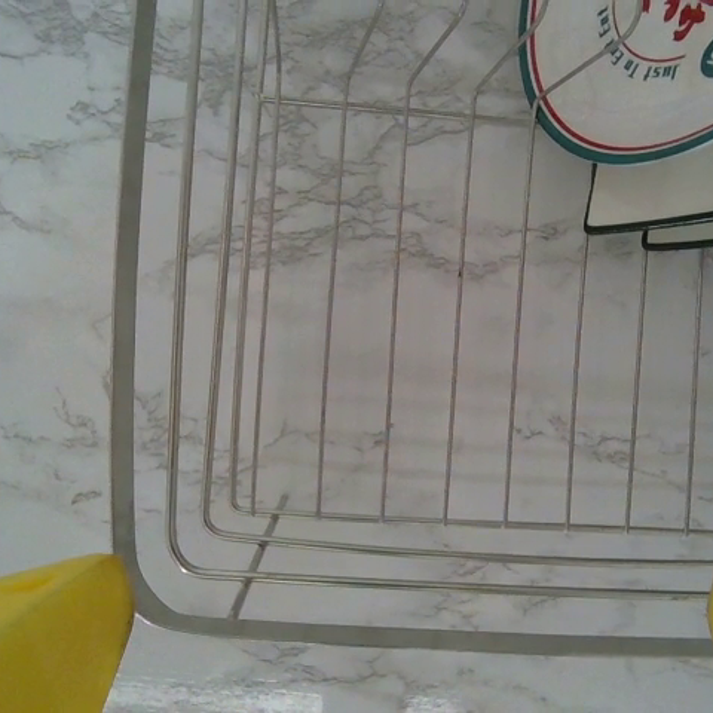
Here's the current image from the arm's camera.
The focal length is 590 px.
Input: How far do I need to slide sideways to line up with the round white plate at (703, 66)?
Output: Right by 10.5 cm
Input: Distance from the jaw tips to the dish rack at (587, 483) along the approach axis?
Output: 18.4 cm
Input: Relative to the claw's center line in the wrist camera, how far up or down is the round white plate?
Output: Up by 8.2 cm
Input: Compute the lateral displacement of the dish rack from the center of the fingertips.
Output: Right by 8.7 cm
